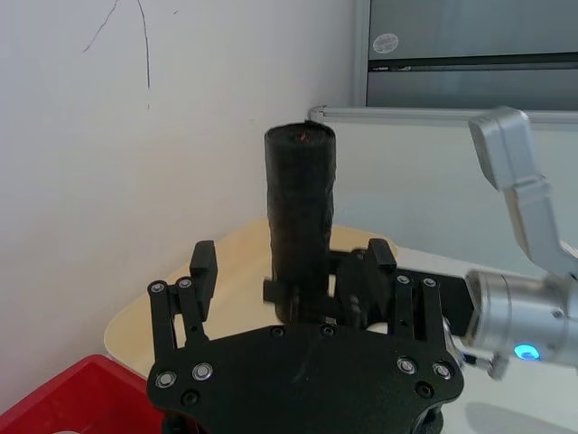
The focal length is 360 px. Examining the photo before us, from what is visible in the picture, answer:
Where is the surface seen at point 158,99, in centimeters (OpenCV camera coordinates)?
(-15.8, -14.6, 43.2)

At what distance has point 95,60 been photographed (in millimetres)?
355

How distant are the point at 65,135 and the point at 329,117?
533 millimetres

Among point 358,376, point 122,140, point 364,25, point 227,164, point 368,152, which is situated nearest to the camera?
point 358,376

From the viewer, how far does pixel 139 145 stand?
16.77 inches

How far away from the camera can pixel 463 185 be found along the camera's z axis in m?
0.707

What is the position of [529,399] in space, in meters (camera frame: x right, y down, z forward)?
(0.277, 0.207, 0.403)

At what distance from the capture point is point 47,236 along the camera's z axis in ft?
1.170

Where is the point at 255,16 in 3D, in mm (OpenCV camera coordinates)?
(-51, -311, 544)

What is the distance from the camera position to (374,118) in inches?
28.57

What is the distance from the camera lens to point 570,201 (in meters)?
0.647

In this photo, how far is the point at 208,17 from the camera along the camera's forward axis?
1.524 ft

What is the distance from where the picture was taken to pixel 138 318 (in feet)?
1.472

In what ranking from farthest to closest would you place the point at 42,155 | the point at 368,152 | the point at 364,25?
the point at 364,25 > the point at 368,152 > the point at 42,155

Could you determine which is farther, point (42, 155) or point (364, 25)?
point (364, 25)

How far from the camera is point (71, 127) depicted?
351 mm

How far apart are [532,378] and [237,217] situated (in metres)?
0.479

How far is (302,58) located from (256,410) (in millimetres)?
704

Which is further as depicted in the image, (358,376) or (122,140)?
(122,140)

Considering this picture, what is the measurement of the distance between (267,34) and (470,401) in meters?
0.594

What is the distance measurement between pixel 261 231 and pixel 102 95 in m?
0.359

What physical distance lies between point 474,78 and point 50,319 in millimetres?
1014

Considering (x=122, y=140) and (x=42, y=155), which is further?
(x=122, y=140)
